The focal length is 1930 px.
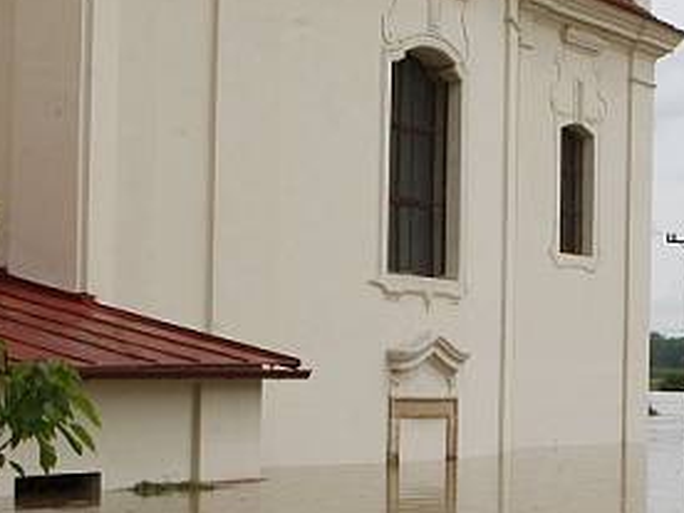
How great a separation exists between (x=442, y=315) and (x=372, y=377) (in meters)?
1.41

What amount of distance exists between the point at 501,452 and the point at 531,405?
248 centimetres

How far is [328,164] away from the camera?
18.9 m

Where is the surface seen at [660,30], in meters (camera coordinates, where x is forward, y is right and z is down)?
(27.41, 4.56, -3.24)

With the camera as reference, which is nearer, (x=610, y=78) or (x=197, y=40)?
(x=197, y=40)

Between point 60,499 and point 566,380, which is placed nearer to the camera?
point 60,499

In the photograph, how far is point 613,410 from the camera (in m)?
26.2

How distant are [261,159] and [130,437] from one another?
3.78m

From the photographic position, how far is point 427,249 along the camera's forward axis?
2093 cm

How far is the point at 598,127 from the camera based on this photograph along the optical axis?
86.3 ft

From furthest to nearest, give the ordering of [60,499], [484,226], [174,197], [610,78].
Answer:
[610,78] > [484,226] > [174,197] > [60,499]

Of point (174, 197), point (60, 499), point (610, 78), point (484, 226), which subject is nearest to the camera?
point (60, 499)

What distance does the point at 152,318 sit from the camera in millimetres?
17299

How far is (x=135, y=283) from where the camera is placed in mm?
17525

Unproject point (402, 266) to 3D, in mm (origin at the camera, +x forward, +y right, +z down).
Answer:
(20544, 643, 105)

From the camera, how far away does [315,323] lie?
61.2 feet

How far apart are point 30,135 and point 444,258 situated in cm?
527

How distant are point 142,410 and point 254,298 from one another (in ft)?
9.34

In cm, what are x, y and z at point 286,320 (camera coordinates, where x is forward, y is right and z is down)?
(1841, -51, 60)

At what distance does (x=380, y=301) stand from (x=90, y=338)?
450 centimetres

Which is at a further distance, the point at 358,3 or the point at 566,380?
the point at 566,380

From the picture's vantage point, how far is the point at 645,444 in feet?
84.7

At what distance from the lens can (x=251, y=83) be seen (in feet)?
59.9
